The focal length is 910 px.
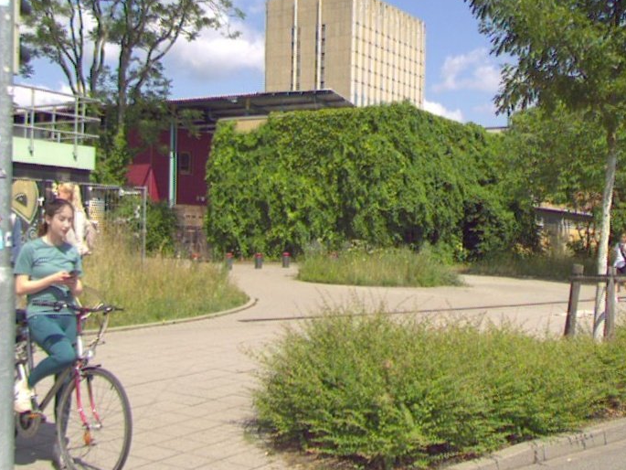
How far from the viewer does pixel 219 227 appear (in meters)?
36.3

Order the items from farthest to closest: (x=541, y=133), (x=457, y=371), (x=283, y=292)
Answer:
(x=541, y=133), (x=283, y=292), (x=457, y=371)

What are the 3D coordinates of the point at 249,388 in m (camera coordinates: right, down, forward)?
(-0.59, 1.36, 8.37)

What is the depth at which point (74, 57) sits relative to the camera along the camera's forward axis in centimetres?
4218

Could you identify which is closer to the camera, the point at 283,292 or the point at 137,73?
the point at 283,292

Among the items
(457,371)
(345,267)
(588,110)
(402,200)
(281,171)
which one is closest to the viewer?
(457,371)

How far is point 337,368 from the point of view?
6.46 m

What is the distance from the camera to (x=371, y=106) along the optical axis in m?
33.8

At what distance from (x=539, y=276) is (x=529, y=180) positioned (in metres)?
2.99

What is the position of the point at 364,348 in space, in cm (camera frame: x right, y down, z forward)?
(36, 78, 644)

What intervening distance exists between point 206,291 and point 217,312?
160 cm

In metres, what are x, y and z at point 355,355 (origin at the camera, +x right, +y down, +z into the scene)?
(0.31, 0.84, 6.59)

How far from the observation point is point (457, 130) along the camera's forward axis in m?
37.6

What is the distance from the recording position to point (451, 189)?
34.6 m

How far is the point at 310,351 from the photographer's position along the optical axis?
22.5 ft

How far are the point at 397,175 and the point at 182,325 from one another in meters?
21.2

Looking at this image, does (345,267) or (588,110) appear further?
(345,267)

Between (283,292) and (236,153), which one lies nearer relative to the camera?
(283,292)

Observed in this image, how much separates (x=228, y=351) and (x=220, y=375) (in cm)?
147

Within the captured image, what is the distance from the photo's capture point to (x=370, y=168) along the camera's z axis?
33192 millimetres

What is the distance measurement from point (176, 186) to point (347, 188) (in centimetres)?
2802

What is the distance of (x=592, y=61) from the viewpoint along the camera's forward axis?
7.94 metres

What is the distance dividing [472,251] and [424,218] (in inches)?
170
